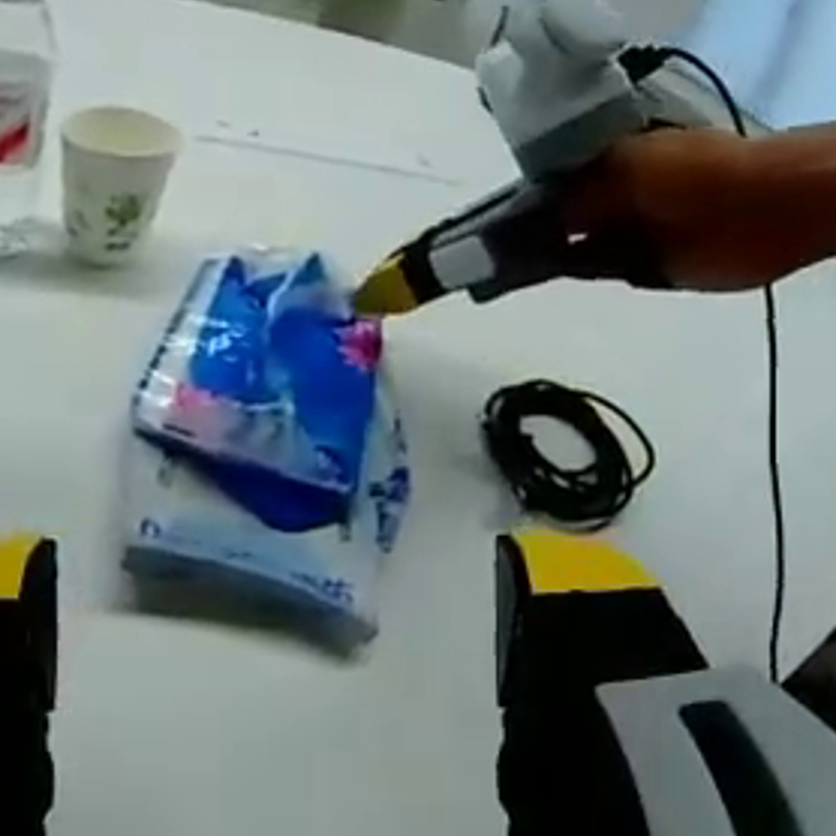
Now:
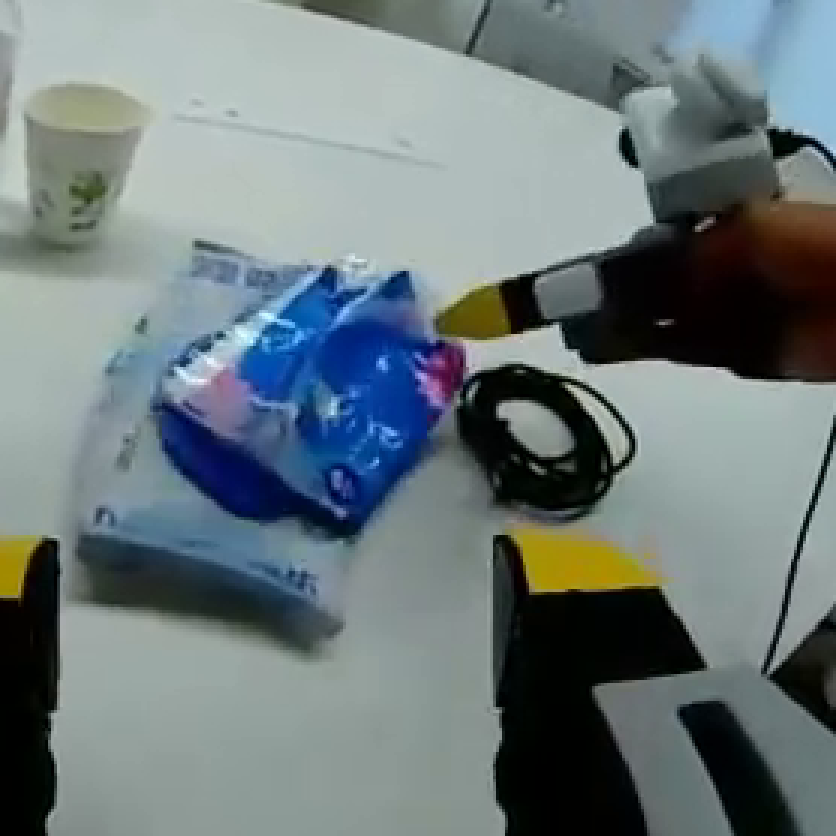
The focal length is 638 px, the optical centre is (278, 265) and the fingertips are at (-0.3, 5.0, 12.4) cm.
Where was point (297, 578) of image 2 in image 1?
[333, 587]
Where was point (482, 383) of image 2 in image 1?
[506, 399]
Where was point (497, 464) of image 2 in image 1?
[522, 477]
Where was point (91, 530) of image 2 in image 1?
[137, 542]
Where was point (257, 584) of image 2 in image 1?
[297, 594]
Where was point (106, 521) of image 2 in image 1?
[151, 533]
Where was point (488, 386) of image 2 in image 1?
[511, 401]
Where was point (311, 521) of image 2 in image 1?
[343, 530]
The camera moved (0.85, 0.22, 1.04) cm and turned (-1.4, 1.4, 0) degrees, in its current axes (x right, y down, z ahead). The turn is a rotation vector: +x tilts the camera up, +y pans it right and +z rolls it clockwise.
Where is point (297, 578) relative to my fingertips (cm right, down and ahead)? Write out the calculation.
Same point in image 1: (333, 587)
Lens distortion: too large to triangulate
Estimated depth ≈ 22.1 cm
Right of the camera ≈ 0.7 cm
Down from the camera ≈ 11.9 cm
From the fingertips = (right, down, depth) − fingertips = (0.7, 11.9, 22.1) − (-0.3, 5.0, 12.4) = (1.0, 6.9, 9.7) cm
Would the fingertips close on that exact spot? no
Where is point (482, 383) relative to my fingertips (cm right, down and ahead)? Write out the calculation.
Same point in image 1: (506, 399)
Lens distortion: small
With the camera's turn undone = (506, 399) rotated by (1.4, -1.4, 0) degrees = (488, 382)
Shift in x = 488 − 482 = 6 px, too small to triangulate
Estimated depth ≈ 36.1 cm
Right of the camera ≈ 12.1 cm
Down from the camera ≈ 7.0 cm
From the fingertips = (right, down, depth) − fingertips = (12.1, 7.0, 36.1) − (-0.3, 5.0, 12.4) = (12.4, 2.0, 23.7) cm
Would the fingertips close on that exact spot? no
